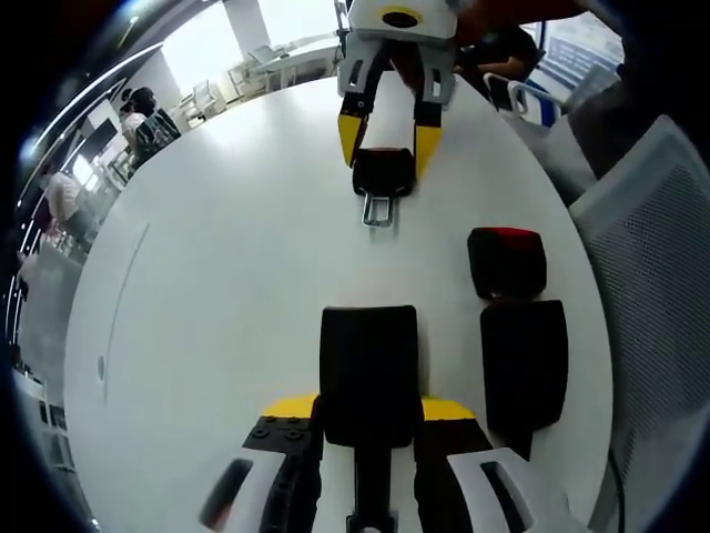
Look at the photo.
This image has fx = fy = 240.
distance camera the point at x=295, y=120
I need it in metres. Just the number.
0.287

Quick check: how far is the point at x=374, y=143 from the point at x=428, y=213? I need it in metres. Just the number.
0.117

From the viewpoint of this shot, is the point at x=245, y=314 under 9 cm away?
Nope.

